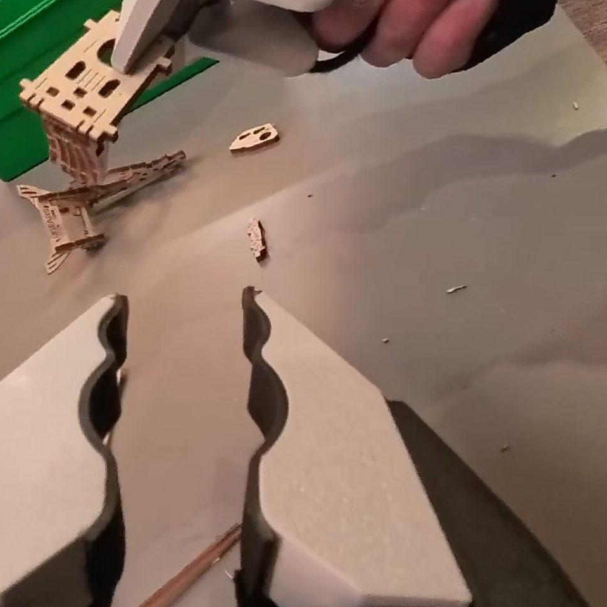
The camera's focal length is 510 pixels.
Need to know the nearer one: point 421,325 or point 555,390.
Point 555,390.
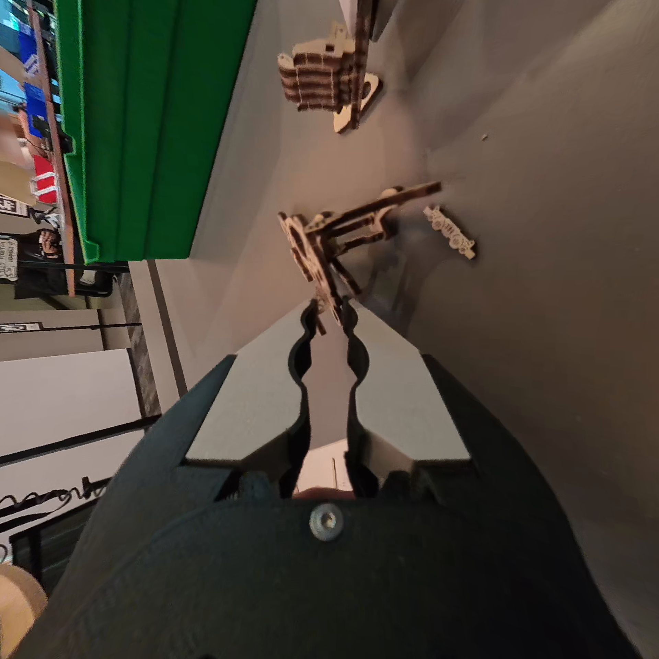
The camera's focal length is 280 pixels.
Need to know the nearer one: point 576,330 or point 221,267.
Point 576,330.
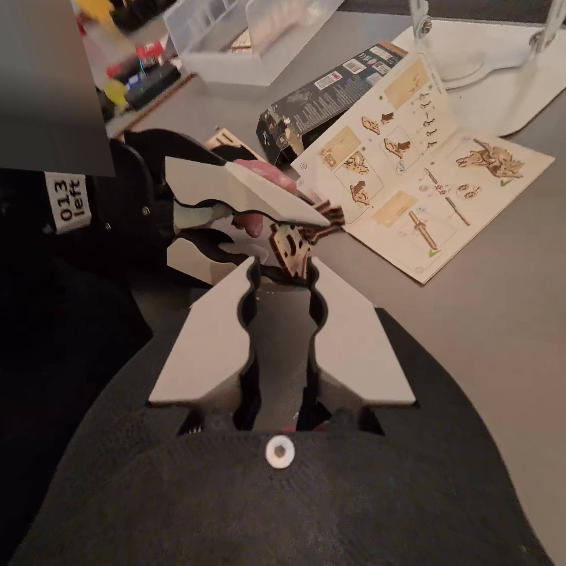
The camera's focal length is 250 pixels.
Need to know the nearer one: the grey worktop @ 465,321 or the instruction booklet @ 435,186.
The grey worktop.
